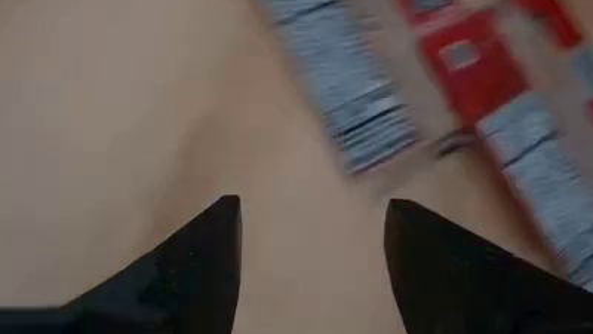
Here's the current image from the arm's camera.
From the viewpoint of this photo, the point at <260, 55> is 238 millimeters away.
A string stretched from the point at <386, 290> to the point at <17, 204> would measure 170 millimeters.
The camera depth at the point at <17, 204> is 199 millimeters.
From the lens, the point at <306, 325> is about 221 millimeters away.
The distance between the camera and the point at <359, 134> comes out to 234 millimeters.
